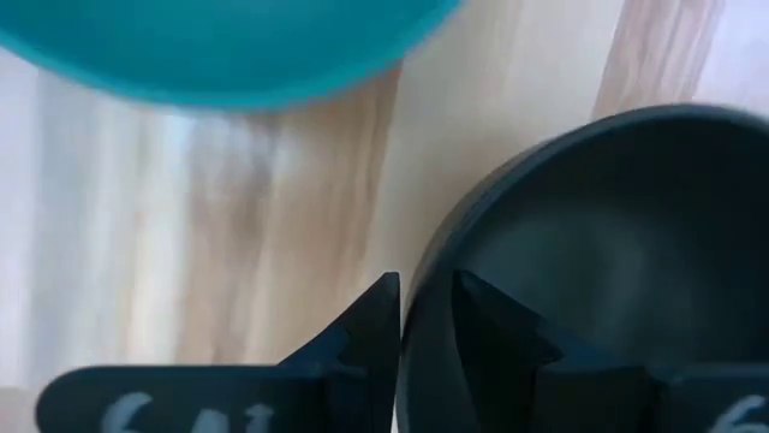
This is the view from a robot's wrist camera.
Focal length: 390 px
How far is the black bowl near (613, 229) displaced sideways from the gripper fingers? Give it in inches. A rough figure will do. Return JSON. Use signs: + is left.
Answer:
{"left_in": -3}
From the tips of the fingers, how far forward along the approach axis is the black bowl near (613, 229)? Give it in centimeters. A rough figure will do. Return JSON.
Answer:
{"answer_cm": 4}
